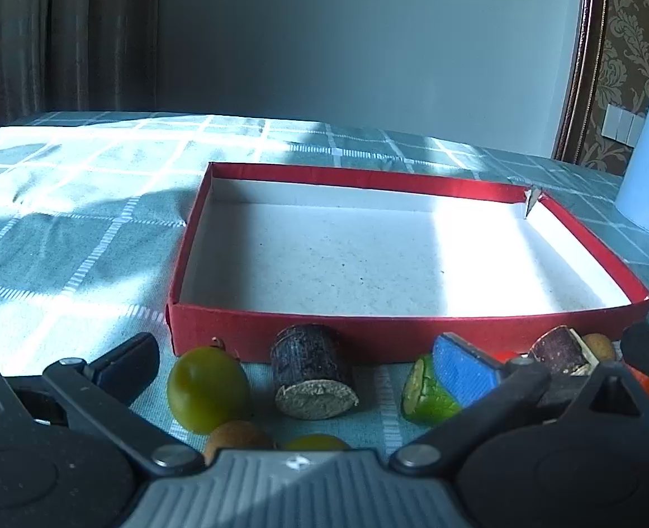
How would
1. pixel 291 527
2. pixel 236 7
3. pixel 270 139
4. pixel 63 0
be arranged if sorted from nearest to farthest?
1. pixel 291 527
2. pixel 270 139
3. pixel 63 0
4. pixel 236 7

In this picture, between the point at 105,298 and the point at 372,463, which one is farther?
the point at 105,298

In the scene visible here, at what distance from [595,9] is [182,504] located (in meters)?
1.184

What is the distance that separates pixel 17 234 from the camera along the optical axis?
249mm

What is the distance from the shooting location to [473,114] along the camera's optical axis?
1.049 meters

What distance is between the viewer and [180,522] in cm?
4.6

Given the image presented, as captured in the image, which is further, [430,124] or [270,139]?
[430,124]

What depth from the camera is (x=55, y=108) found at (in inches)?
31.42

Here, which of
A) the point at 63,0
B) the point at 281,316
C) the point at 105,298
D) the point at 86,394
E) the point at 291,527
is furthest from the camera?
the point at 63,0

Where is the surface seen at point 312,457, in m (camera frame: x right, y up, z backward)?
(-0.002, -0.031, -0.063)

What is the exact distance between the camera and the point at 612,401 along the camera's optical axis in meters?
0.078

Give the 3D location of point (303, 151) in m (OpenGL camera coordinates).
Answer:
(-0.024, 0.133, -0.483)

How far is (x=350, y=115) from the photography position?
1.126 metres

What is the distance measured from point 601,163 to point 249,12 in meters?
1.072

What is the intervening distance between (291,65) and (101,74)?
1.809 feet

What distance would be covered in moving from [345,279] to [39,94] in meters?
0.879

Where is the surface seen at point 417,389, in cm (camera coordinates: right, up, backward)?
(4.0, -5.4, -17.1)

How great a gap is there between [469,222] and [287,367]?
0.260 meters

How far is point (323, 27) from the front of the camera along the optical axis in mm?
1013

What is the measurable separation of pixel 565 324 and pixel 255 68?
1.125 metres

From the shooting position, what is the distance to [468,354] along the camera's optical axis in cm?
11.9

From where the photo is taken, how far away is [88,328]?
19.1 centimetres

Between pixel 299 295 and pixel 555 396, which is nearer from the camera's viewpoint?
pixel 555 396
